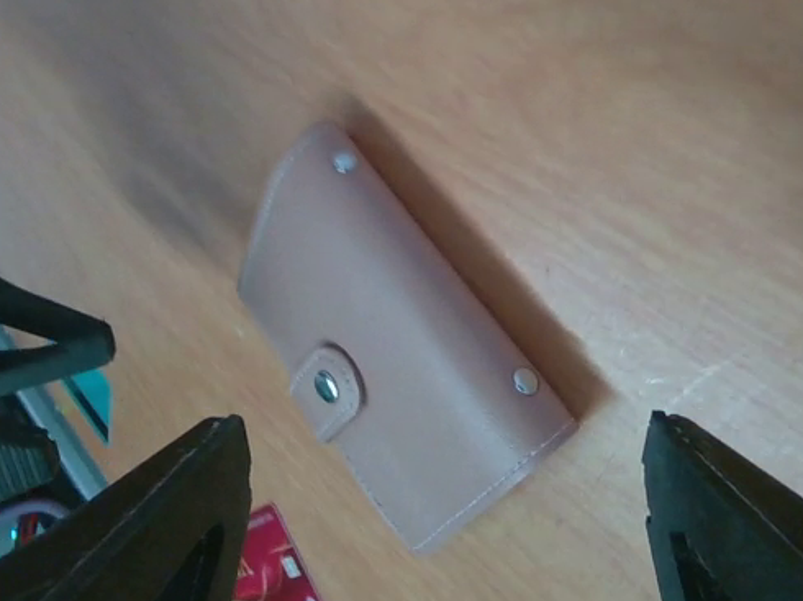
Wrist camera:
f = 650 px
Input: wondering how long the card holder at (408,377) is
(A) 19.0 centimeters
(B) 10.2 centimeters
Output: (B)
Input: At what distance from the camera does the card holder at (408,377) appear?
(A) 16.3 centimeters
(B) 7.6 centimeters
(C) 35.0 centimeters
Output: (A)
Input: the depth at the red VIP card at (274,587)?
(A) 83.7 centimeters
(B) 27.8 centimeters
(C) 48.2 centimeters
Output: (B)
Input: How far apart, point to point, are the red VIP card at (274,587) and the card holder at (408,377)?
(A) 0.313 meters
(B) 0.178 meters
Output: (B)
